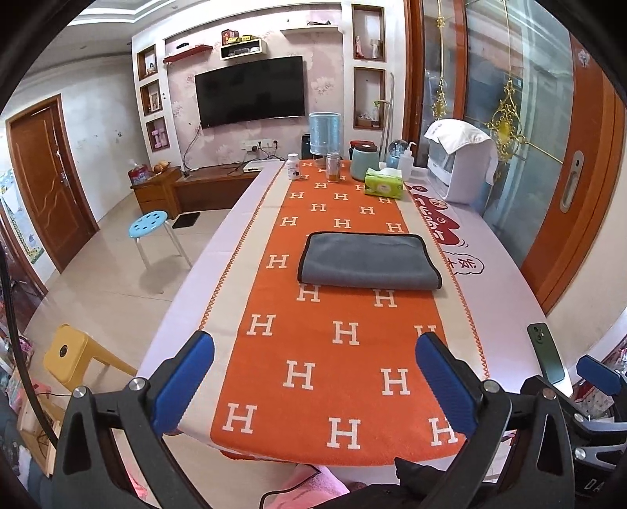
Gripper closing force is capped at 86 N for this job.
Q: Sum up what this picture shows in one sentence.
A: It shows a wide view of a home interior with a long covered table in front of two dark gripper arms with blue pads.
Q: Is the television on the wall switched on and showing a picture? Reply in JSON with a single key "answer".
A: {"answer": "no"}
Q: the spot at (395, 118) further than 90 cm from cam
A: Yes.
Q: If you stretched a string from the green tissue box near (384, 186) straight to the white appliance near (461, 165), how long would it be?
A: 29.0 cm.
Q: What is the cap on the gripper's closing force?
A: 86 N
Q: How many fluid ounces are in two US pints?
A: Two US pints equal 32 US fluid ounces.
Q: At what distance from the camera does the blue stool near (149, 221) appear?
A: 133.0 cm.
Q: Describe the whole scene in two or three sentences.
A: A long table stands in a living room, covered with an orange and cream runner patterned with the letter H, with a folded grey cloth lying on it. Bottles, a tissue pack and a white appliance under a white cloth sit toward the far end. Behind the table are a wall-mounted TV with shelves around it, a brown door on the left and glass-paneled doors on the right.
